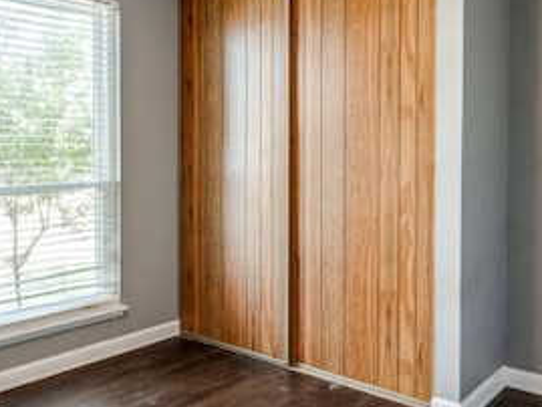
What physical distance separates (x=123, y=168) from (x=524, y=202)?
2156mm

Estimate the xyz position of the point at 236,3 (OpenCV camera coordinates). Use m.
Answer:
(-0.23, -1.21, 3.58)

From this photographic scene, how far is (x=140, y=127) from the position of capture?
360 centimetres

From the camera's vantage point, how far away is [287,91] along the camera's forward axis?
11.2 ft

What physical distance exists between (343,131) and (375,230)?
1.76 ft

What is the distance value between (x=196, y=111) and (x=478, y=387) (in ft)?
7.08

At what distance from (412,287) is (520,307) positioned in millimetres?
700

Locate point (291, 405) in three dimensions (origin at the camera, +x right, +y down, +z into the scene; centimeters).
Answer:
(7, 98, 302)

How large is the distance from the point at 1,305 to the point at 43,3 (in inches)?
63.7

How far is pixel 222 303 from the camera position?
3.78 m

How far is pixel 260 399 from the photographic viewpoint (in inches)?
121

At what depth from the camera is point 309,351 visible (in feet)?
11.4

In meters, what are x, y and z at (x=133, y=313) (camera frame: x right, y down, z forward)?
(-0.87, 0.68, 3.62)

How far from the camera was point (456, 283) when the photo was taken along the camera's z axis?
2.93 metres

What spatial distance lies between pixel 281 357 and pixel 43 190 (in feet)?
5.44

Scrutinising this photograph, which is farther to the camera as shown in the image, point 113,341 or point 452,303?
point 113,341

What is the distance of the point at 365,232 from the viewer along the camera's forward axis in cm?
324

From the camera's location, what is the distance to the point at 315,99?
132 inches

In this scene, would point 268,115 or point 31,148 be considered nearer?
point 31,148

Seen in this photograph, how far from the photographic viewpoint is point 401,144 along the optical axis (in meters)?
3.09
